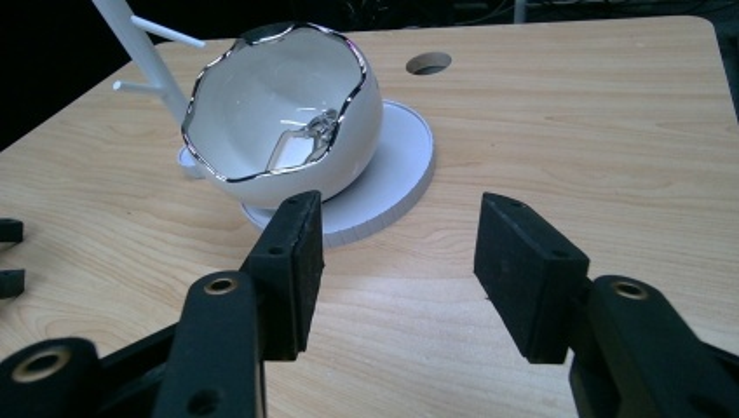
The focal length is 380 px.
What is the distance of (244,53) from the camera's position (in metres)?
0.277

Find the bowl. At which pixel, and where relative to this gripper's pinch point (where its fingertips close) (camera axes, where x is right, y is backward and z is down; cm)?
[305, 138], offset (-5.8, -19.0, -6.6)

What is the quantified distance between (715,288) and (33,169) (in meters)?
0.654

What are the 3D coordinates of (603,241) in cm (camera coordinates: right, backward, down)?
(14.1, -22.5, 1.9)

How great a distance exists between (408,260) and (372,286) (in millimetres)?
29

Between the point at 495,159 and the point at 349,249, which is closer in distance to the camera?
the point at 349,249

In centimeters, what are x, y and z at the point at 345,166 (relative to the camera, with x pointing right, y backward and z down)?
(-1.4, -23.9, -2.8)

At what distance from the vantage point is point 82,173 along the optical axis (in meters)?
0.428

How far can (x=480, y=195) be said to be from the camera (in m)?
0.270

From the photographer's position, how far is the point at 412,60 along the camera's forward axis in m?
0.429

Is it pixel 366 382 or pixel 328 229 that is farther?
pixel 328 229

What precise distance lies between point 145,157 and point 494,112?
14.54 inches

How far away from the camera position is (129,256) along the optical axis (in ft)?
1.029

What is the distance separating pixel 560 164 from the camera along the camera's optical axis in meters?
0.273

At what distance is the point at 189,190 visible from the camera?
35.6 cm

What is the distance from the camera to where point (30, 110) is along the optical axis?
80.0cm

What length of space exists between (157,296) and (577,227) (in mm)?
294

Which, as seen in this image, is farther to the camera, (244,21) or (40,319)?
(244,21)
